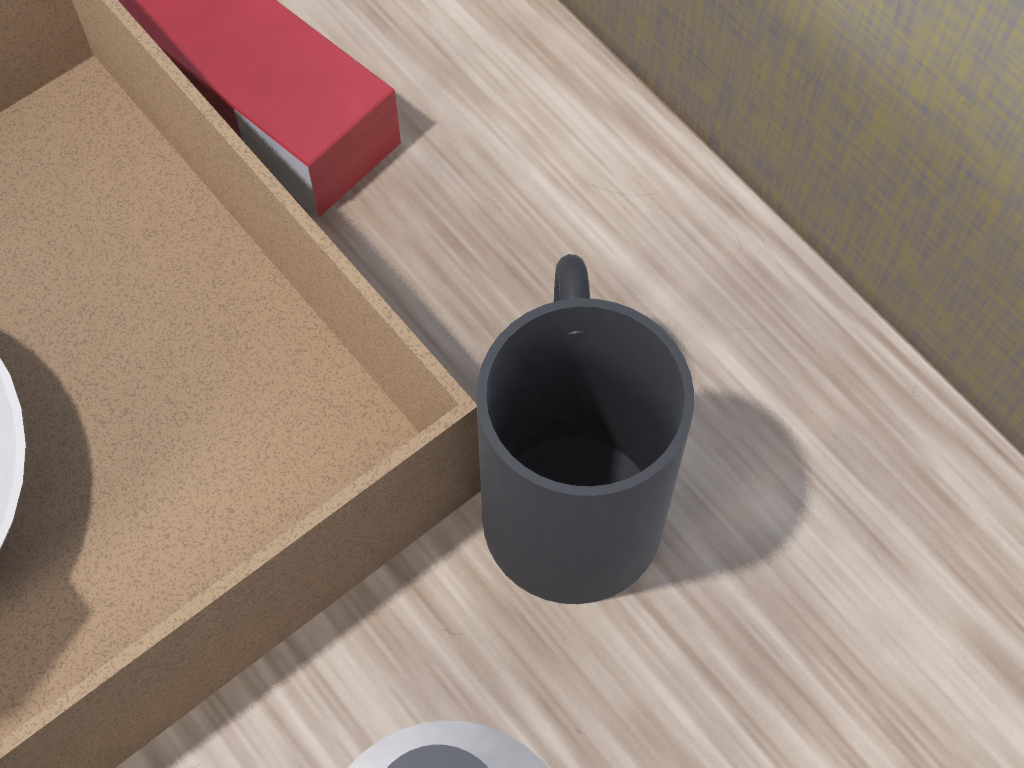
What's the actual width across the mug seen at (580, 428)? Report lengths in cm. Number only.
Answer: 6.4
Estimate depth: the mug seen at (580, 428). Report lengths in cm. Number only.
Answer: 57.1
